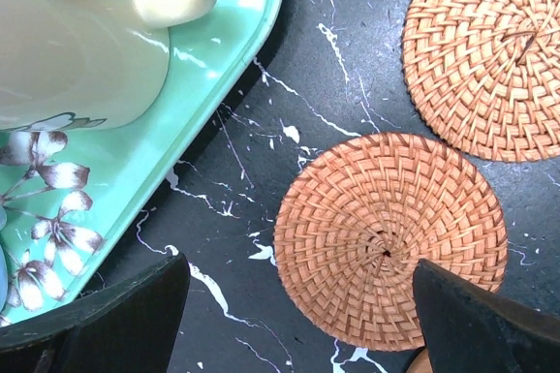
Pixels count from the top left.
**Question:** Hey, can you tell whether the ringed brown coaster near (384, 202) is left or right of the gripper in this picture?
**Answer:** right

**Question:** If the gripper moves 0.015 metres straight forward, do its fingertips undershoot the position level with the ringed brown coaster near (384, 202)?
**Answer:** yes

